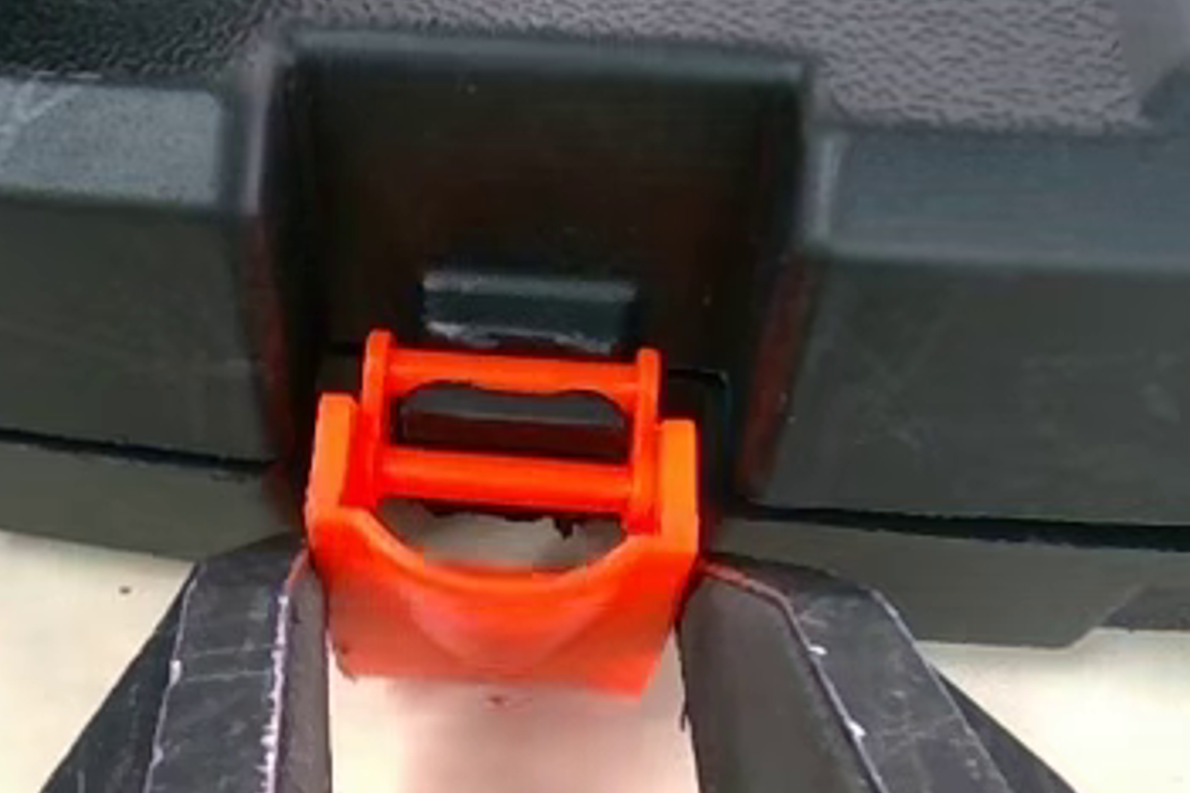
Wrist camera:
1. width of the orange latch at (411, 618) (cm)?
roughly 2.7 cm
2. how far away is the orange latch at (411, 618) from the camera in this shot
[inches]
roughly 3.9 in
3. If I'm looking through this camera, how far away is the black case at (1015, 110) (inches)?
roughly 3.3 in
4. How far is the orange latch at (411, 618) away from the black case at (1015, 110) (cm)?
roughly 5.2 cm
